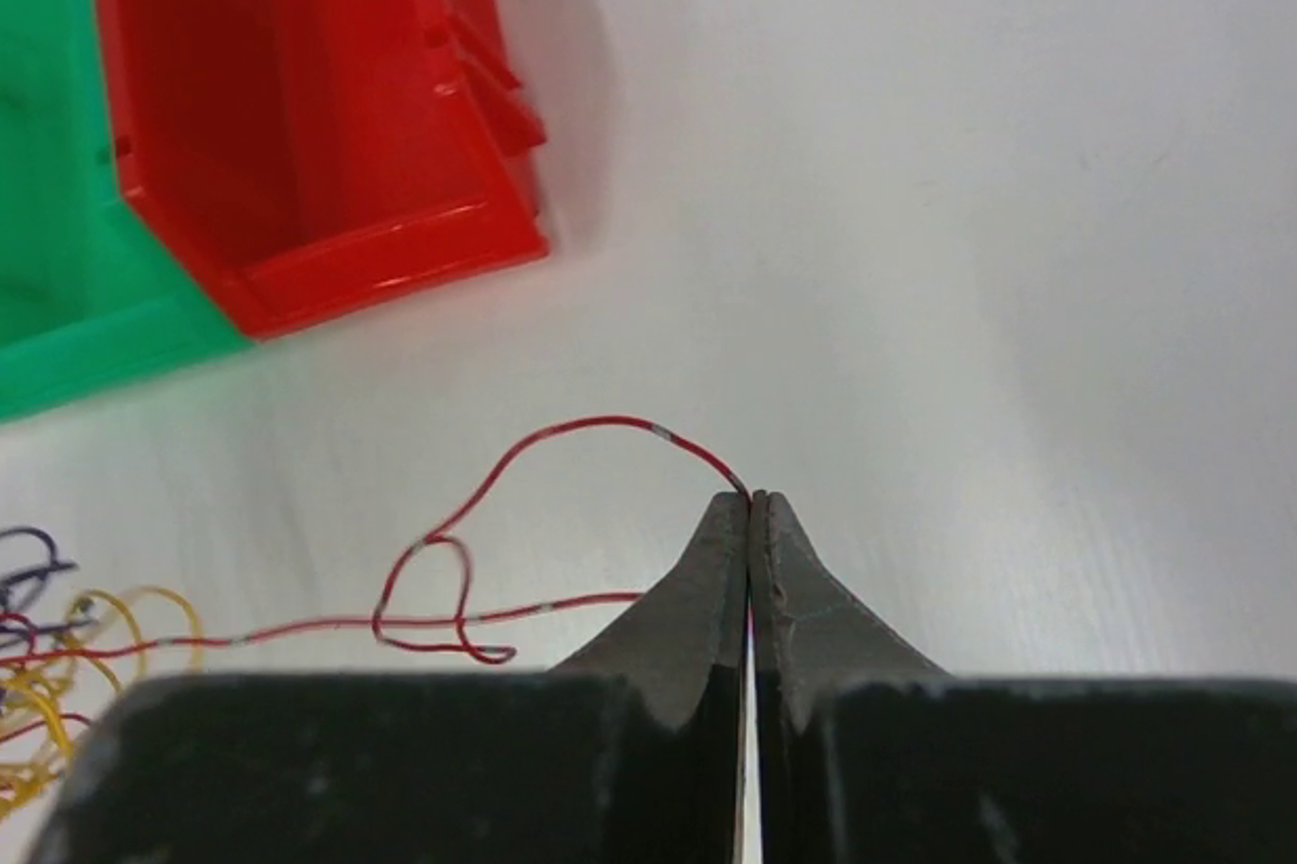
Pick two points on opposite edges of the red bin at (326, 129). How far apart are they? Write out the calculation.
Actual span ≈ 12.8 cm
Edge pixels: (115, 125), (516, 76)
Span in the image = √((516 - 115)² + (125 - 76)²) = 404 px
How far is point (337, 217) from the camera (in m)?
0.36
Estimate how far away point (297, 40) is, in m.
0.37
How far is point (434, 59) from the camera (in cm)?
27.3
